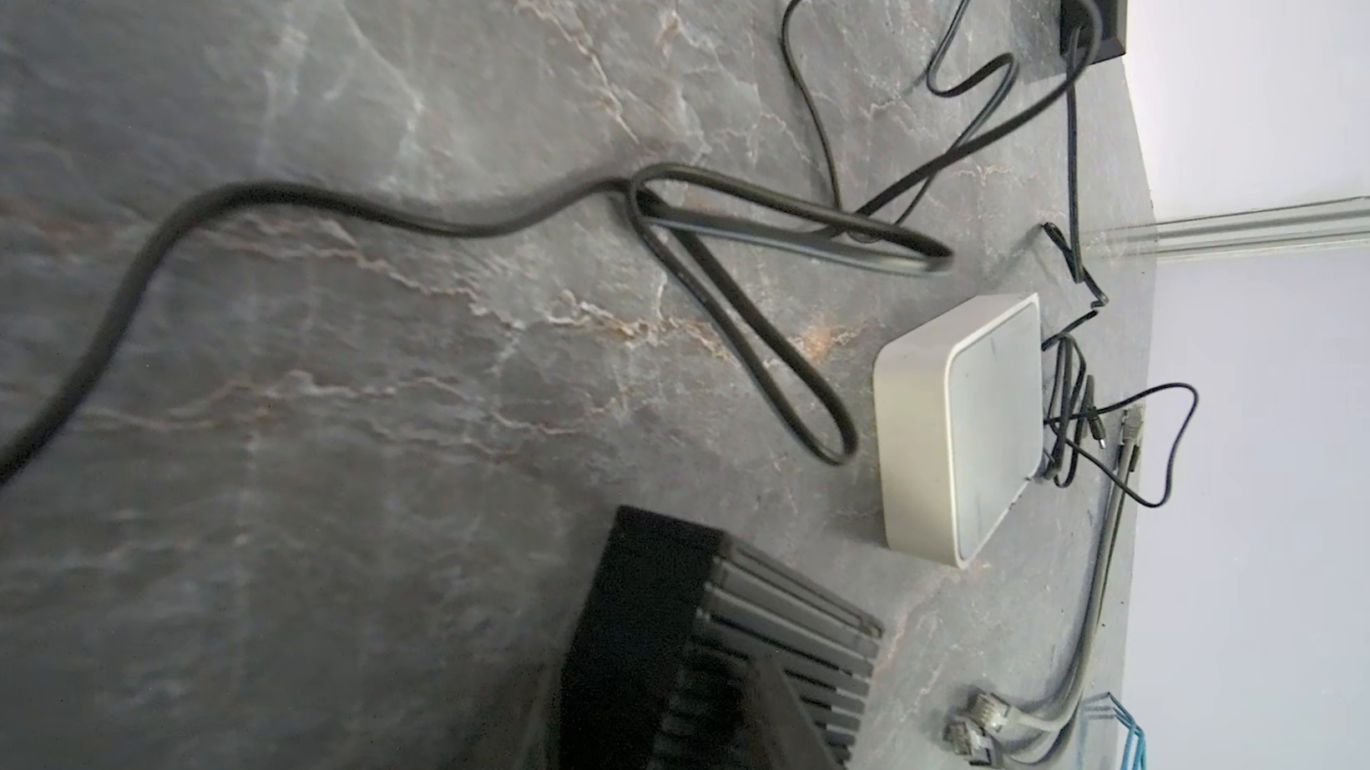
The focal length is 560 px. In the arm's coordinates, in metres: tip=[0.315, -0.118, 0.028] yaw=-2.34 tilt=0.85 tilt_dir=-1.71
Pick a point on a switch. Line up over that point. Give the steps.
Switch: at (771, 621)
Going straight down, the gripper lands at: (632, 702)
Offset right in the picture ≈ 0.021 m
Offset up in the picture ≈ 0.012 m
Picture right, in the arm's axes = (cos(yaw), sin(yaw)) = (cos(-2.34), sin(-2.34)) = (-0.696, -0.718)
Picture up, in the arm's axes = (-sin(yaw), cos(yaw)) = (0.718, -0.696)
Move = offset right * picture right + offset up * picture up = 0.021 * (-0.696, -0.718) + 0.012 * (0.718, -0.696) = (-0.006, -0.023) m
Target = tip + move = (0.315, -0.118) + (-0.006, -0.023) = (0.309, -0.141) m
Distance to move = sqrt((-0.006)^2 + (-0.023)^2) = 0.024 m
Lined up to begin with (within 0.02 m)? 0.024 >= 0.02, so no
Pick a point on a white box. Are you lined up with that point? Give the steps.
White box: at (953, 431)
Going straight down, the gripper lands at: (632, 702)
Offset right in the picture ≈ 0.123 m
Offset up in the picture ≈ 0.035 m
Picture right, in the arm's axes = (cos(yaw), sin(yaw)) = (cos(-2.34), sin(-2.34)) = (-0.696, -0.718)
Picture up, in the arm's axes = (-sin(yaw), cos(yaw)) = (0.718, -0.696)
Move = offset right * picture right + offset up * picture up = 0.123 * (-0.696, -0.718) + 0.035 * (0.718, -0.696) = (-0.060, -0.113) m
Target = tip + move = (0.315, -0.118) + (-0.060, -0.113) = (0.255, -0.231) m
Distance to move = sqrt((-0.060)^2 + (-0.113)^2) = 0.128 m
Lined up (within 0.02 m)? 0.128 >= 0.02, so no
